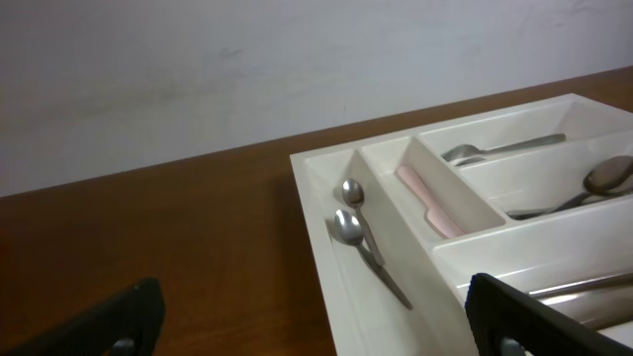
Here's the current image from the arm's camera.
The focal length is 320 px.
Could you tell me how far to the left or right the tray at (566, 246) is from the fingers? Tell me briefly. Just about 0.227m to the right.
What distance is the spoon at (352, 189) from the robot's fingertips? Tell me briefly. Close to 0.313m.
Tell me the along-axis distance from the gripper's tips to the tray. Tell me briefly. About 0.162m.
